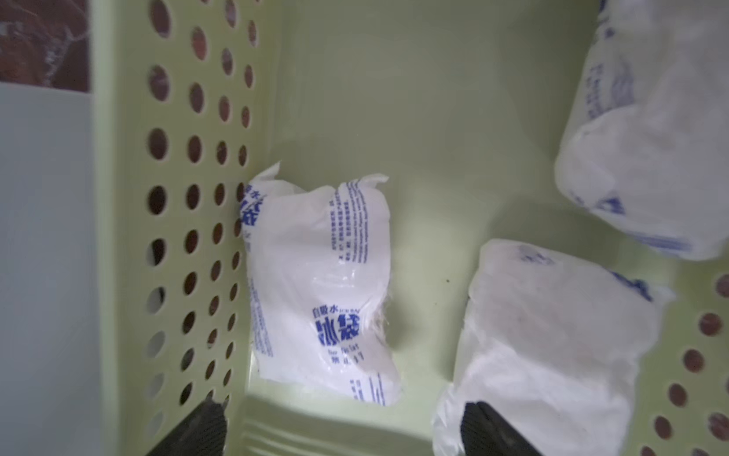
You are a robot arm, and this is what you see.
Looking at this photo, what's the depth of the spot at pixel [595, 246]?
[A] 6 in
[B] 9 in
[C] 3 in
[A] 6 in
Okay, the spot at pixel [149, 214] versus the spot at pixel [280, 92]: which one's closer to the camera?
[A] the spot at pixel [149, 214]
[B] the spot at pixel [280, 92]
[A] the spot at pixel [149, 214]
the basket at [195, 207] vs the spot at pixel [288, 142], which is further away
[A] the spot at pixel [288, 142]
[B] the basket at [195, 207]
[A] the spot at pixel [288, 142]
